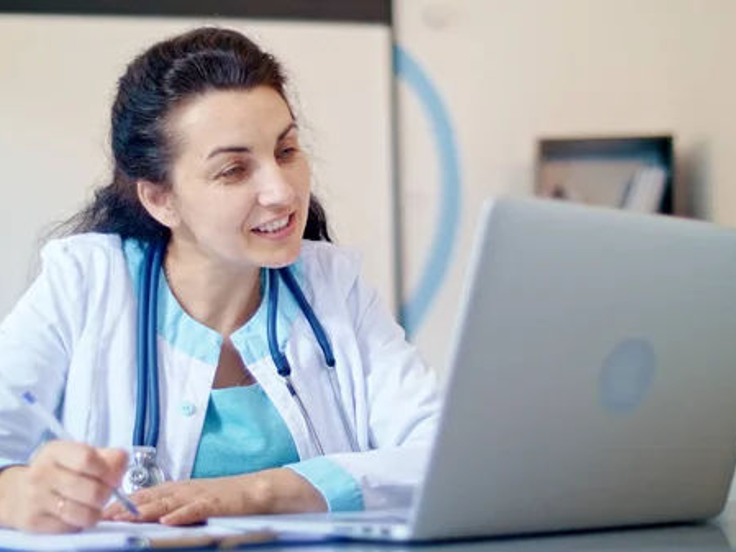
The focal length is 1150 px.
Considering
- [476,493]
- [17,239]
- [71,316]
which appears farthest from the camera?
[17,239]

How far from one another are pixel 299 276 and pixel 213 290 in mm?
127

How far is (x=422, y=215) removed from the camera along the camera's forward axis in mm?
2716

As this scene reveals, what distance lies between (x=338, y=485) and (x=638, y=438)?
15.7 inches

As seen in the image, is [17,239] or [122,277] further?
[17,239]

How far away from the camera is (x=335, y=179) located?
2679 millimetres

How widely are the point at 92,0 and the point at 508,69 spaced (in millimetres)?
984

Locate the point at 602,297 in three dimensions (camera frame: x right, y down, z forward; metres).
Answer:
(0.17, 0.02, 0.85)

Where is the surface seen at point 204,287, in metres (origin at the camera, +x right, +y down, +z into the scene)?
(-0.22, 0.02, 1.55)

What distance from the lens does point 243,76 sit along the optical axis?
151 centimetres

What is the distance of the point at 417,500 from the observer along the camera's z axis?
79cm

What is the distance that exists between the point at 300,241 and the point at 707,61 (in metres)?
1.51

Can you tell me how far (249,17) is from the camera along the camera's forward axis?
2676 millimetres

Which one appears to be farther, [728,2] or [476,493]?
[728,2]

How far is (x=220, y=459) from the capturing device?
1423 millimetres

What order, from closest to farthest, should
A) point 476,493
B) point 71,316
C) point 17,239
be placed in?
point 476,493 → point 71,316 → point 17,239

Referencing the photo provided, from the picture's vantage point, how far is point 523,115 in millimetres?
2763

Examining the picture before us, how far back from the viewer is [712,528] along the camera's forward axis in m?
1.00

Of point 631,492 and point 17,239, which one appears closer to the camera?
point 631,492

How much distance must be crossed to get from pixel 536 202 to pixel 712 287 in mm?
228

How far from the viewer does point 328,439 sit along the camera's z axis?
148 centimetres

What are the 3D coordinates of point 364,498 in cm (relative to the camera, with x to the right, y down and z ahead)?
(0, 24, 123)

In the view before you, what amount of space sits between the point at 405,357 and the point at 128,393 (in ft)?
1.21
